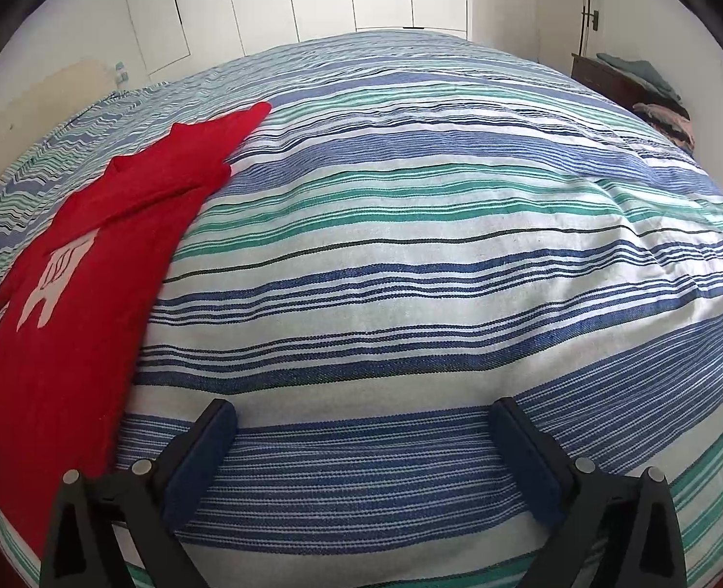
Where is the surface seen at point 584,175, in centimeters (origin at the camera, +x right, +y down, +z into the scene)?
(17.8, -9.9, 17.8)

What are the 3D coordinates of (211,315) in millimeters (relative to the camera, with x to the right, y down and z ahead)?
(-65, 8, 119)

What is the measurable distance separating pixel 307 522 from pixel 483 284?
0.11 metres

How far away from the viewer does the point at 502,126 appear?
0.718 ft

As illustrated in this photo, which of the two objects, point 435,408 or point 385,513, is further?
point 435,408

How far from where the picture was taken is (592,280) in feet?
0.37

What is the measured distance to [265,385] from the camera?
9.9cm

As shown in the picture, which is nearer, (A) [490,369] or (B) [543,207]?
(A) [490,369]

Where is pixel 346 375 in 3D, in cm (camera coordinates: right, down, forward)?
(-0.5, 2.8, 9.9)

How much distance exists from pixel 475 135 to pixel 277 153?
0.524 ft

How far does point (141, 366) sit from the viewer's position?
106mm

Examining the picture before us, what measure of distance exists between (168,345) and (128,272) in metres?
0.07

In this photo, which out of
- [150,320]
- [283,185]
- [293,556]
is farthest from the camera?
[283,185]

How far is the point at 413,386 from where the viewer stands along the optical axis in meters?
0.10

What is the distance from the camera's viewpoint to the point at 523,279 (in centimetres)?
11.7

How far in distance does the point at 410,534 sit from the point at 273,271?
117 mm

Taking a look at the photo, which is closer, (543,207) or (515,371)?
(515,371)

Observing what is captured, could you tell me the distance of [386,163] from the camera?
7.14 inches

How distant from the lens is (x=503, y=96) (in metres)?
0.27

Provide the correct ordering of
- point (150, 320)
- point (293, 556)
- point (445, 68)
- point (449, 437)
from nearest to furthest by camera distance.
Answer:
point (293, 556)
point (449, 437)
point (150, 320)
point (445, 68)

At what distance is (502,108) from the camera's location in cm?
24.5

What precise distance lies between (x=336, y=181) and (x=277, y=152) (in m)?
0.09

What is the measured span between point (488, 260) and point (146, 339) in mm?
162
